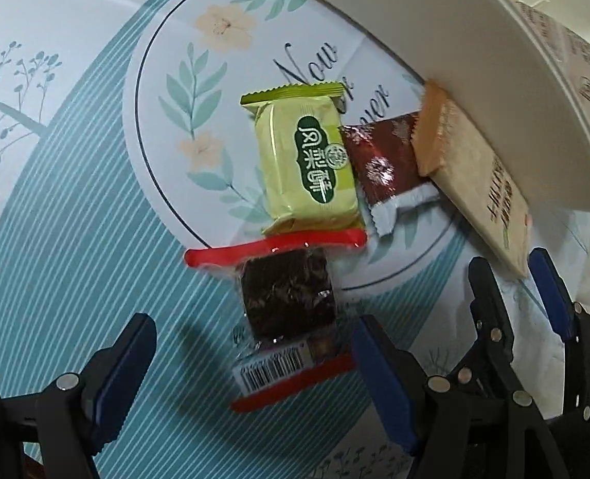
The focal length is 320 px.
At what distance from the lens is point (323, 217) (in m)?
0.133

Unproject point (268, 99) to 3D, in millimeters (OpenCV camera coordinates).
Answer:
(-10, -60, 128)

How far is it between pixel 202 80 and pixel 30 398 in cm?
14.6

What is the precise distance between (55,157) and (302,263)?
12.7 centimetres

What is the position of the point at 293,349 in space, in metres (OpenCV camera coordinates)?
(0.000, 0.055, 0.152)

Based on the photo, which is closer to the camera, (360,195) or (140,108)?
(140,108)

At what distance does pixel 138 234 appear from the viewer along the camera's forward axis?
0.130 meters

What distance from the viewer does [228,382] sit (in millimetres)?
145

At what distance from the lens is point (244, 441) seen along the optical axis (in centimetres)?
15.0

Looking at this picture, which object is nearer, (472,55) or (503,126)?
(472,55)

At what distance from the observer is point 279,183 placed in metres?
0.128

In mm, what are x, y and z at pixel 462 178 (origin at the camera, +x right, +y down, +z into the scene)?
(86, -30, 142)

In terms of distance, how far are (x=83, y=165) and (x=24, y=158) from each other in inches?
1.45

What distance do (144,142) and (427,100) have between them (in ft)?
0.475

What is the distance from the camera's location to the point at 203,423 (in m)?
0.143

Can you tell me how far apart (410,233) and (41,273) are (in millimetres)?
192

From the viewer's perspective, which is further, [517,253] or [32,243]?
[517,253]

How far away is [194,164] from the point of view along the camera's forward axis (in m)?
0.135

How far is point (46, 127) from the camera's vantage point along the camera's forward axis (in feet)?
0.370

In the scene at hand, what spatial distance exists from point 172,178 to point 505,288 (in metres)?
0.227

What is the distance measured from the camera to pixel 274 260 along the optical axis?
0.420ft
